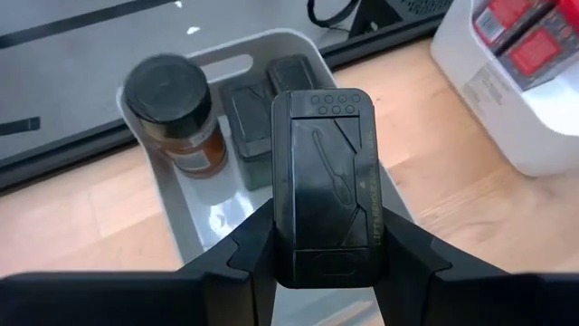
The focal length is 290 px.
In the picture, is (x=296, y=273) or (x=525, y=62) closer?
(x=296, y=273)

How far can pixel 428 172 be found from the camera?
0.273 metres

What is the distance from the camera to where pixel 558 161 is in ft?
0.804

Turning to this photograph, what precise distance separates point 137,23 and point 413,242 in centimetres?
158.0

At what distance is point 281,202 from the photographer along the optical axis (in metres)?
0.080

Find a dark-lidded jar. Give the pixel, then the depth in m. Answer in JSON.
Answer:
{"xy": [167, 100], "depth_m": 0.156}

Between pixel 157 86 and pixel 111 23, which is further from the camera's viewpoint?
pixel 111 23

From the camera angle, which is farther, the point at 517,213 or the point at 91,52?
the point at 91,52

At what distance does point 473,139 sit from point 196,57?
266mm

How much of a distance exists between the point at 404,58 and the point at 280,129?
282 millimetres

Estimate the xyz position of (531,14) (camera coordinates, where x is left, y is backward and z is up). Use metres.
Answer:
(-0.218, -0.264, 0.137)

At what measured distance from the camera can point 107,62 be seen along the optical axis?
4.053 ft

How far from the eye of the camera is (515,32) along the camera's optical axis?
0.281 m

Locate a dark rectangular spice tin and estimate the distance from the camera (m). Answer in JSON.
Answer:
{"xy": [322, 172], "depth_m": 0.081}

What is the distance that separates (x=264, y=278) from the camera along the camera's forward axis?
72mm

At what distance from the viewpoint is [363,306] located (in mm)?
172

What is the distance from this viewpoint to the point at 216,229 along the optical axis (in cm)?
23.8

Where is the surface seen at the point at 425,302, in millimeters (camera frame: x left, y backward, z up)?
(-28, -61, -28)

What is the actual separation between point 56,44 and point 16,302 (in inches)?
64.95
